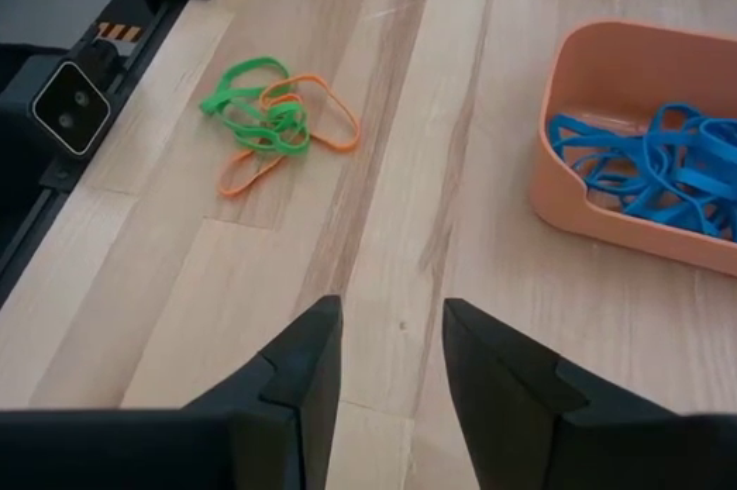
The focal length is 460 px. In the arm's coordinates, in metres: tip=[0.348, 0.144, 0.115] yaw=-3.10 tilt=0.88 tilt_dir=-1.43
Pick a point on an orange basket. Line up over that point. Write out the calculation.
Orange basket: pixel (633, 66)
Where the gripper would land: (403, 404)
Error right in the picture ~ 0.133 m
Error up in the picture ~ 0.163 m
Picture right, in the arm's axes = (cos(yaw), sin(yaw)) = (cos(-3.10), sin(-3.10)) = (-0.999, -0.042)
Picture up, in the arm's axes = (-sin(yaw), cos(yaw)) = (0.042, -0.999)
Move = error right * picture right + error up * picture up = 0.133 * (-0.999, -0.042) + 0.163 * (0.042, -0.999) = (-0.126, -0.168) m
Target = tip + move = (0.348, 0.144) + (-0.126, -0.168) = (0.222, -0.024) m
Distance to move = sqrt((-0.126)**2 + (-0.168)**2) = 0.210 m
Lined up before the move (within 0.02 m)? 0.210 >= 0.02, so no
